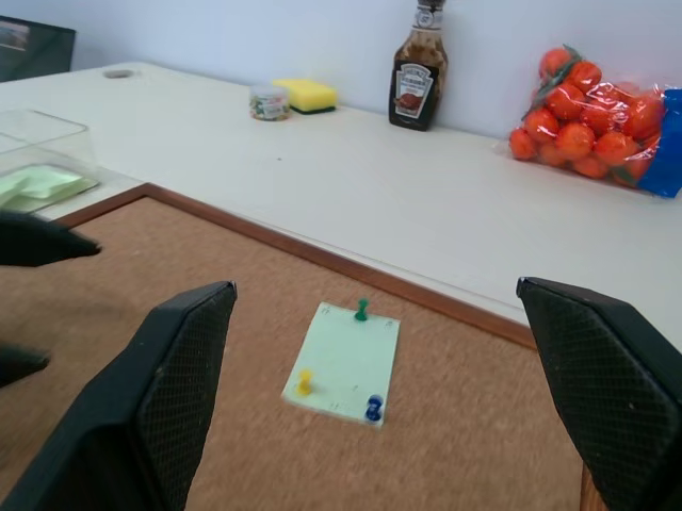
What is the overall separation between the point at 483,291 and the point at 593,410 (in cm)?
25.0

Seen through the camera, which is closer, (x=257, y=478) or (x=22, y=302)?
(x=257, y=478)

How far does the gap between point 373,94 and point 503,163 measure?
0.844 feet

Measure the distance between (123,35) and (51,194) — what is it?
0.645 m

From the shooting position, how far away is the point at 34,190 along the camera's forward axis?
38.0cm

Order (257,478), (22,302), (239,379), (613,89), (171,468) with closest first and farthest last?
(171,468)
(257,478)
(239,379)
(22,302)
(613,89)

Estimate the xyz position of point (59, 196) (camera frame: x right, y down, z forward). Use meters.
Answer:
(-0.260, -0.055, 0.392)

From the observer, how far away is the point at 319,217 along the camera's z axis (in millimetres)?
391

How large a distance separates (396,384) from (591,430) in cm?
15.3

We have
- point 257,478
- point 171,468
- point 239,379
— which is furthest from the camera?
point 239,379

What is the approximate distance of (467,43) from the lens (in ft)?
1.944

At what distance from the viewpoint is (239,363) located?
22.5cm

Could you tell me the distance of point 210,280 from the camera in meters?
0.281

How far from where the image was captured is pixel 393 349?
0.242m

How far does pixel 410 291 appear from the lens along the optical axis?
28.8 cm

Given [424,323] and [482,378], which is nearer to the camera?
[482,378]

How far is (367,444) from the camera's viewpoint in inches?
7.54

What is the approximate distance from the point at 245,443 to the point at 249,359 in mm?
50

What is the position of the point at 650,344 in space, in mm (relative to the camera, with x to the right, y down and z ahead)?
(50, 14, 66)

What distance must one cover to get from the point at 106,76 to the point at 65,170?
1.587ft

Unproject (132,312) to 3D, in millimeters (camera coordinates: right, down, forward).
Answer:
(-121, 35, 250)

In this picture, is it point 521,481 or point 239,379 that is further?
point 239,379

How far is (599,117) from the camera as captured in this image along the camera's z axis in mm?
488
